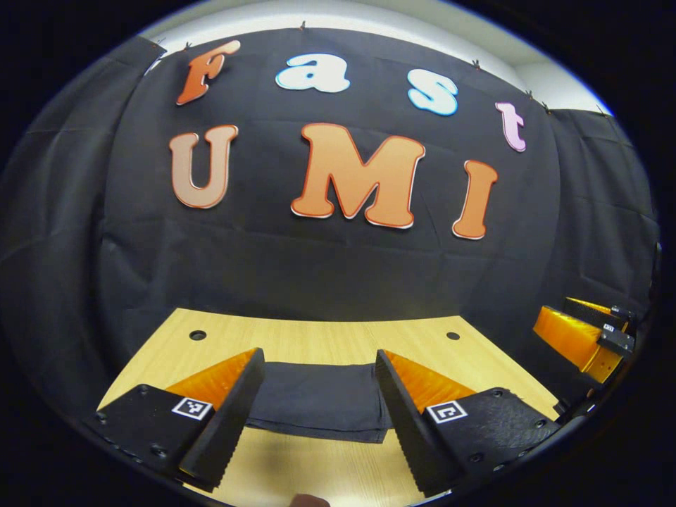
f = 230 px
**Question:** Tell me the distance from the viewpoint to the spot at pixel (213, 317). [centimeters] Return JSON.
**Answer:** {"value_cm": 69.8}

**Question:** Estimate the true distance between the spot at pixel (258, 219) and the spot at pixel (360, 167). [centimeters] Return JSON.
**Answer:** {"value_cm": 34.5}

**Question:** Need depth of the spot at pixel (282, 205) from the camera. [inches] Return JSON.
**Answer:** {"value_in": 25.0}

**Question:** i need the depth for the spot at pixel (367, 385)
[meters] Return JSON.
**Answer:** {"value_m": 0.466}

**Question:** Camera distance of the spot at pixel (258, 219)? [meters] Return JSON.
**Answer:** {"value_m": 0.645}

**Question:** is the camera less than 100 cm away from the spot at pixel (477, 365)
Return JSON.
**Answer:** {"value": true}

